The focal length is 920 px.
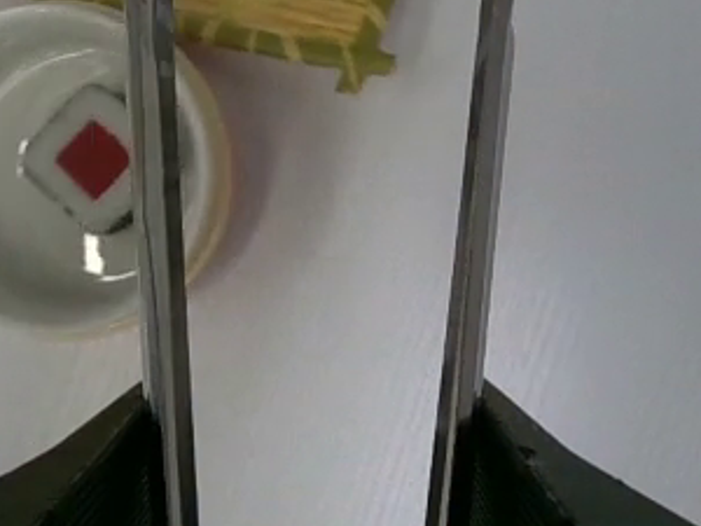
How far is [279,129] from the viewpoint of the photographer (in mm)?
352

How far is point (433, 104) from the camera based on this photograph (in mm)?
351

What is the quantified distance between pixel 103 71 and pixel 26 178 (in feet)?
0.170

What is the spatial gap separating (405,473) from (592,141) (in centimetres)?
14.8

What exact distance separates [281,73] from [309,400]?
12.8 centimetres

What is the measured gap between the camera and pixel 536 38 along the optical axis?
0.348m

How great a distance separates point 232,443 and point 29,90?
0.510 ft

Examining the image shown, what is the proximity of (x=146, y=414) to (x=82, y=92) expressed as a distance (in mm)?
220

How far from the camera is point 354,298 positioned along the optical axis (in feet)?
1.173

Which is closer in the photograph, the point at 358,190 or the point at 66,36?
the point at 66,36

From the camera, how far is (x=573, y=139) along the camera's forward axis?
35.1 centimetres

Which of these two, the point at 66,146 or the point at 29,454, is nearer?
the point at 66,146

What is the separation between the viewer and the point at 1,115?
0.336m

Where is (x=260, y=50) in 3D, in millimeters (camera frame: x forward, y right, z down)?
(332, -33, -77)

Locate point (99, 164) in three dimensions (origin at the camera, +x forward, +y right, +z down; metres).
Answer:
(0.316, -0.087, -0.034)

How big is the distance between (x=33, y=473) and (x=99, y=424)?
0.017m

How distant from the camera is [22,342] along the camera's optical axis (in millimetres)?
361

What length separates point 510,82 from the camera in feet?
1.146

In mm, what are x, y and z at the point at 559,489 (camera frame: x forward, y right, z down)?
(96, 22, 24)

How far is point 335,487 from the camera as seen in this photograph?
364 mm

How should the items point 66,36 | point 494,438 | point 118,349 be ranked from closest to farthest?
point 494,438 < point 66,36 < point 118,349

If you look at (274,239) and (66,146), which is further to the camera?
(274,239)

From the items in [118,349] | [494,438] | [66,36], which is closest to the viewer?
[494,438]
